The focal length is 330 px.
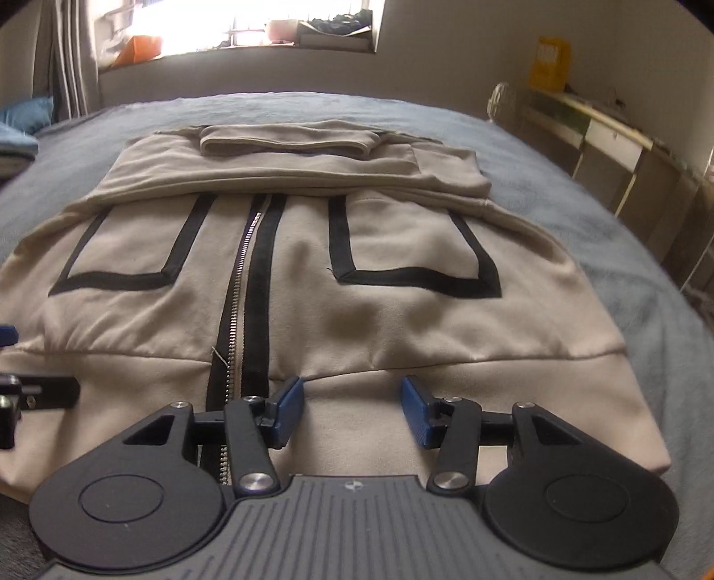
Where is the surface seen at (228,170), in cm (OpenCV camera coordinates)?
(-11.3, -12.1, 26.0)

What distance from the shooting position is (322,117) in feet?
1.653

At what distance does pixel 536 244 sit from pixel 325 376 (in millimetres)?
217

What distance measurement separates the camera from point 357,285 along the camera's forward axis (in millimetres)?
189

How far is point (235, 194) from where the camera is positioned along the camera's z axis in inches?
10.44

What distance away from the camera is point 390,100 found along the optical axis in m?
0.690

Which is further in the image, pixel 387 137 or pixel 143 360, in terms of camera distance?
pixel 387 137

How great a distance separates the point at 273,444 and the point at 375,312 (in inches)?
3.83

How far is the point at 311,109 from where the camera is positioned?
1.809 ft

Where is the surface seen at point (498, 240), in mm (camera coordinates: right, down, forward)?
(119, -56, 257)

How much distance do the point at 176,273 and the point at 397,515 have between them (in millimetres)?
187

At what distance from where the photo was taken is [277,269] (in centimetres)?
19.5

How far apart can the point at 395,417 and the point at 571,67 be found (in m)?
1.742

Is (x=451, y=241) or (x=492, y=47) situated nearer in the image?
(x=451, y=241)

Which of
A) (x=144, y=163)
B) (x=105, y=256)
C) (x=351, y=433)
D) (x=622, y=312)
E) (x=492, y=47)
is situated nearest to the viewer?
(x=351, y=433)

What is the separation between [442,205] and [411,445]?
22.0 cm

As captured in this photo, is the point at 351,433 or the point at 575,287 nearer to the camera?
the point at 351,433

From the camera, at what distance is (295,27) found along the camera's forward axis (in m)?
1.257

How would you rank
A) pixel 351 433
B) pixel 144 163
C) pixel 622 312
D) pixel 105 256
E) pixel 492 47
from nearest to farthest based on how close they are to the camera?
pixel 351 433 → pixel 105 256 → pixel 622 312 → pixel 144 163 → pixel 492 47

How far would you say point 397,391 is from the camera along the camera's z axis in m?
0.148

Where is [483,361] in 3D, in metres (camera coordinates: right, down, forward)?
(0.064, 0.028, 0.158)

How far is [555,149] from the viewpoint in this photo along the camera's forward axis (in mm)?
1109

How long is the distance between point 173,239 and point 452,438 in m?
0.220
